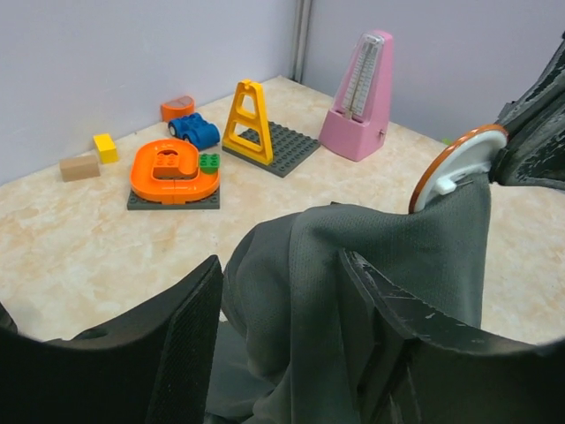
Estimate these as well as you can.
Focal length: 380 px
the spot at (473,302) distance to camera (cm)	14.2
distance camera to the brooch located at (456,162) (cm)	12.3
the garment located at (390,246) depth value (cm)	13.4
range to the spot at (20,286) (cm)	42.6
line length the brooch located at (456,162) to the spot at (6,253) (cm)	52.0
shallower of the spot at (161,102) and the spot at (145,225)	spot at (145,225)
